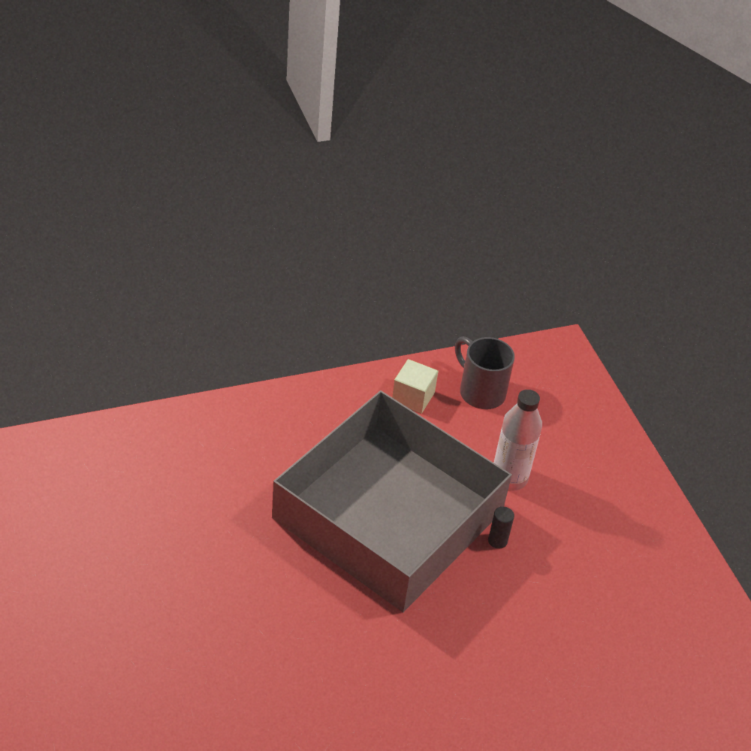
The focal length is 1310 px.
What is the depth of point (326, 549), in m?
1.772
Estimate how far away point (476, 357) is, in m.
2.014
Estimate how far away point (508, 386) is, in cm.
199.7
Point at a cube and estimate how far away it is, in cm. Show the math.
Location: (414, 385)
Edge pixels: (406, 406), (422, 365)
Size in pixels = sqrt((422 - 406)^2 + (406 - 365)^2) = 44 px
True size: about 6.7 cm
Depth = focal length * true size / size in pixels = 1310 * 6.7 / 44 = 199.5 cm
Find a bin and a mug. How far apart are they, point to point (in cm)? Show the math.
Bin: at (390, 499), depth: about 186.0 cm
Mug: at (485, 371), depth: about 194.5 cm
Gap across the image: about 23.1 cm
Depth gap = 194.5 - 186.0 = 8.5 cm
Straight-line distance = sqrt(gap across the image^2 + depth gap^2) = sqrt(23.1^2 + 8.5^2) = 24.6 cm
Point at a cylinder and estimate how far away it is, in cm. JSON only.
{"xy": [501, 527], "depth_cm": 178.4}
